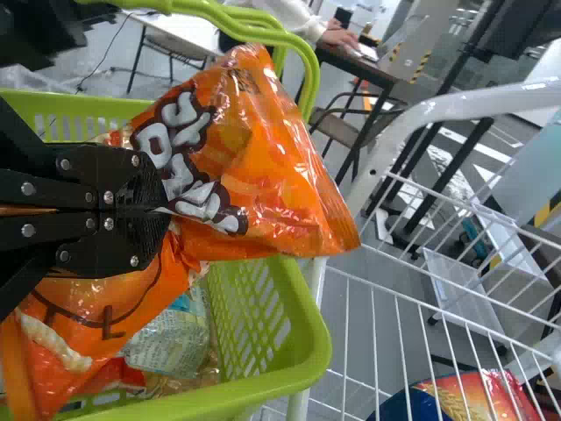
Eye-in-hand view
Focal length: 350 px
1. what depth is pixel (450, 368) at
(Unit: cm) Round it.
162
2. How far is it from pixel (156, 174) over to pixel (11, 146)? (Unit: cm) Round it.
7
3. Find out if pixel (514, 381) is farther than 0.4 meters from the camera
no
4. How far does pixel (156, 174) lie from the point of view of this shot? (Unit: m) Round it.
0.16
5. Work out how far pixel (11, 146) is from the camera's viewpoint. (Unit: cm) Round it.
10
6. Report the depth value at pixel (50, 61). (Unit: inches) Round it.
9
